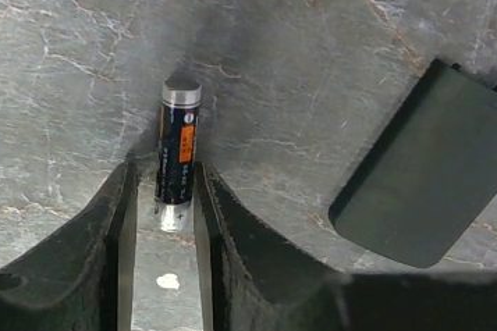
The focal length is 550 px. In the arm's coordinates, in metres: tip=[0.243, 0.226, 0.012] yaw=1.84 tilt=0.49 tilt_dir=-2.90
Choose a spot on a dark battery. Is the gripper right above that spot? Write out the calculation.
Dark battery: pixel (177, 138)
Going straight down, the gripper lands at: (163, 174)
Gap right in the picture ≈ 0.004 m
Gap up in the picture ≈ 0.012 m
Picture right, in the arm's axes = (cos(yaw), sin(yaw)) = (cos(1.84), sin(1.84)) = (-0.266, 0.964)
Picture up, in the arm's axes = (-sin(yaw), cos(yaw)) = (-0.964, -0.266)
Move = gap right · picture right + gap up · picture up = 0.004 · (-0.266, 0.964) + 0.012 · (-0.964, -0.266) = (-0.013, 0.001) m
New position = tip + move = (0.243, 0.226) + (-0.013, 0.001) = (0.230, 0.227) m
Distance to move = √((-0.013)² + 0.001²) = 0.013 m
Lined up (within 0.02 m)? 0.013 < 0.02, so yes
